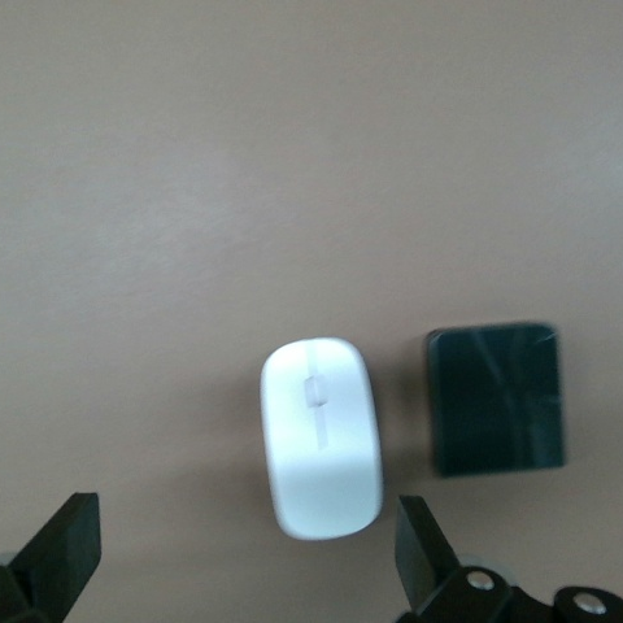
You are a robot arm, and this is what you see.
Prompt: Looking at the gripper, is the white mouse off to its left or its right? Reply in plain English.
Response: Right for the white mouse.

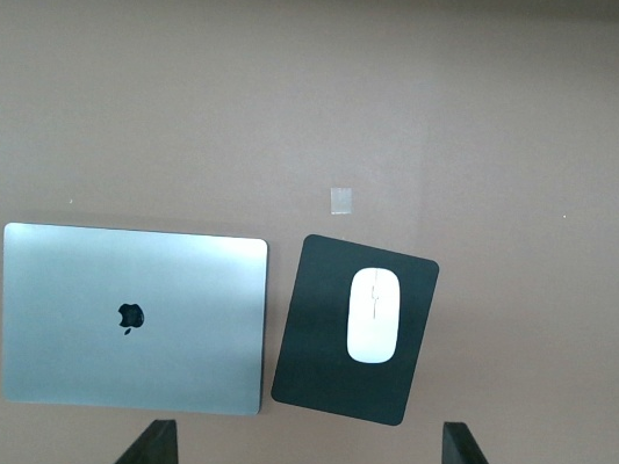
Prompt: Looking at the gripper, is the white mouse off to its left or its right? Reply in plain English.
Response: Right for the white mouse.

